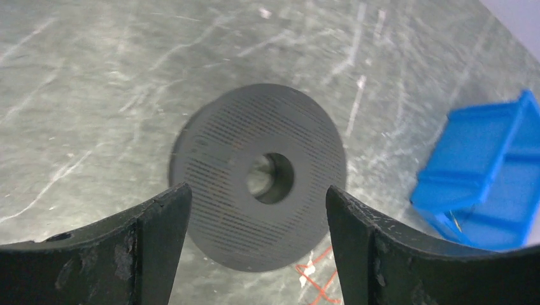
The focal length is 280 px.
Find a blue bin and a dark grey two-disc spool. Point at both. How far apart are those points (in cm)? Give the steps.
Blue bin: at (475, 197), depth ≈ 37.9 cm
Dark grey two-disc spool: at (257, 230), depth ≈ 28.6 cm
Gap across the image ≈ 30.0 cm
Depth gap = 37.9 − 28.6 = 9.3 cm
Total distance = √(gap across the image² + depth gap²) = √(30.0² + 9.3²) = 31.4 cm
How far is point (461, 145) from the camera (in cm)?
45.8
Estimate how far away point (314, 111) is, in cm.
31.0
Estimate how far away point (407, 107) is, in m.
0.468
